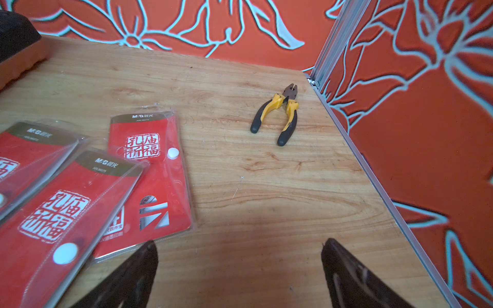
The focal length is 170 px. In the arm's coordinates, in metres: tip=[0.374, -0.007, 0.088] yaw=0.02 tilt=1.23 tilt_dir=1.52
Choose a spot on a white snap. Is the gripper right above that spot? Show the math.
White snap: at (65, 252)
Spot straight below the gripper: (226, 275)
Error right in the picture ≈ -0.122 m
Error up in the picture ≈ 0.006 m
Picture right, in the arm's axes = (cos(yaw), sin(yaw)) = (cos(0.02), sin(0.02)) = (1.000, 0.020)
Picture up, in the arm's axes = (-sin(yaw), cos(yaw)) = (-0.020, 1.000)
Move = error right · picture right + error up · picture up = -0.122 · (1.000, 0.020) + 0.006 · (-0.020, 1.000) = (-0.122, 0.004) m
New position = tip + move = (0.374, -0.007) + (-0.122, 0.004) = (0.252, -0.003) m
Distance to move = √((-0.122)² + 0.004²) = 0.122 m
Lined up (within 0.02 m)? 0.122 ≥ 0.02, so no
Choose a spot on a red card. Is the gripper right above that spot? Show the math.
Red card: at (154, 215)
Spot straight below the gripper: (226, 275)
Error right in the picture ≈ -0.071 m
Error up in the picture ≈ 0.040 m
Picture right, in the arm's axes = (cos(yaw), sin(yaw)) = (cos(0.02), sin(0.02)) = (1.000, 0.020)
Picture up, in the arm's axes = (-sin(yaw), cos(yaw)) = (-0.020, 1.000)
Move = error right · picture right + error up · picture up = -0.071 · (1.000, 0.020) + 0.040 · (-0.020, 1.000) = (-0.072, 0.039) m
New position = tip + move = (0.374, -0.007) + (-0.072, 0.039) = (0.302, 0.032) m
Distance to move = √((-0.072)² + 0.039²) = 0.082 m
Lined up (within 0.02 m)? 0.082 ≥ 0.02, so no
